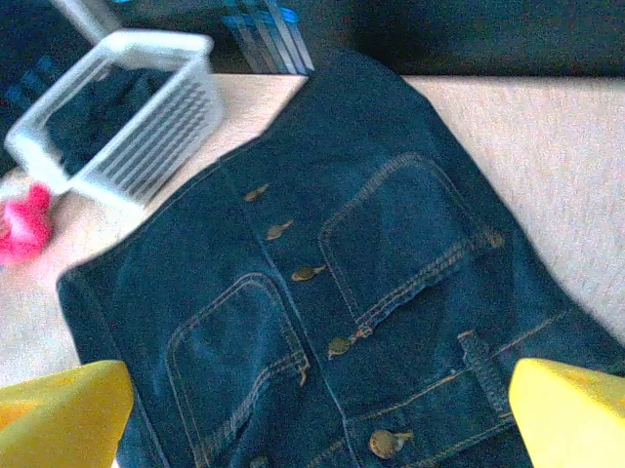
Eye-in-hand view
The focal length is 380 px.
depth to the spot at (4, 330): 51 cm
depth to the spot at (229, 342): 34 cm
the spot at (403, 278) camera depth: 30 cm
